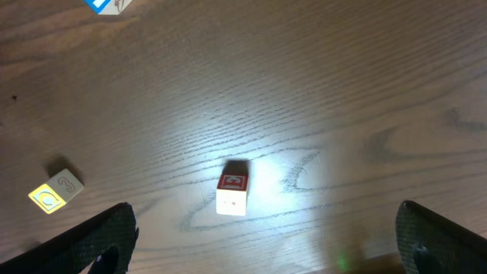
<question>Which side of the block at (x=55, y=192) needs a block so the cube at (x=232, y=188) can't slide sideways into it, right or left, from the camera's view?</question>
<answer>right</answer>
<question>Is it untrue that the block at (x=55, y=192) is not right of the cube at (x=232, y=188)?</question>
<answer>no</answer>
